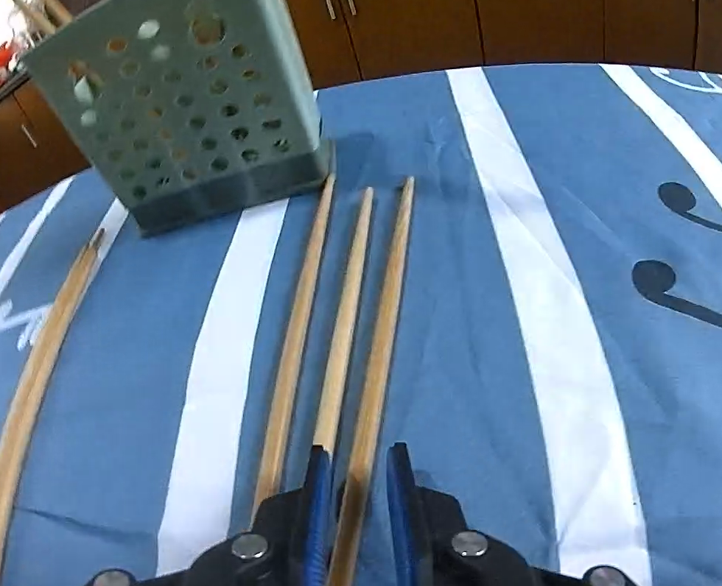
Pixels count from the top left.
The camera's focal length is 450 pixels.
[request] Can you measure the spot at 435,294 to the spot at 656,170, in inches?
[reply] 6.1
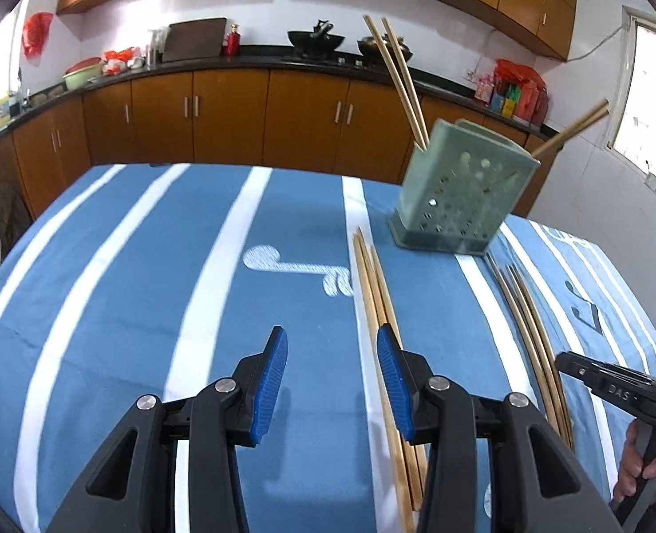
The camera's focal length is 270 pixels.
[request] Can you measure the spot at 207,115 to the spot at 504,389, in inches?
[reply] 57.9
